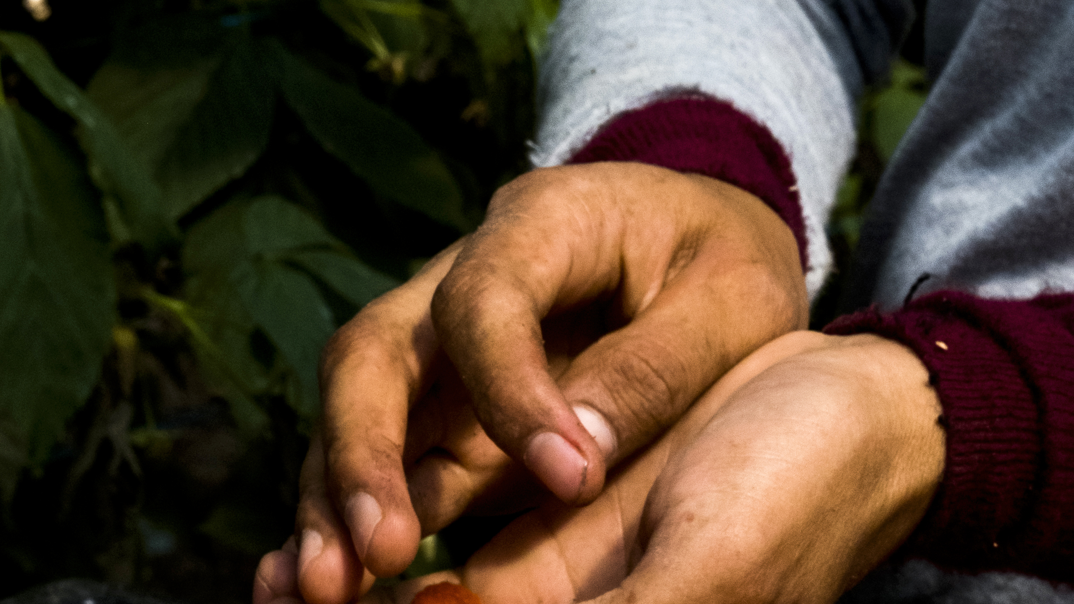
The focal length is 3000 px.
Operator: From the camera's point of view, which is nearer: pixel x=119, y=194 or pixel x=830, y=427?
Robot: pixel x=830, y=427
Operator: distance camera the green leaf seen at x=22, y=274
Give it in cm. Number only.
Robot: 96.0
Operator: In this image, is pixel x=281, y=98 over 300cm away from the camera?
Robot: Nope.
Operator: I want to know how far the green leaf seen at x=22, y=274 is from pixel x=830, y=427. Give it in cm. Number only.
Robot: 36.9
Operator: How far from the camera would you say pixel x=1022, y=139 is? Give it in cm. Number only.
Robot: 81.7
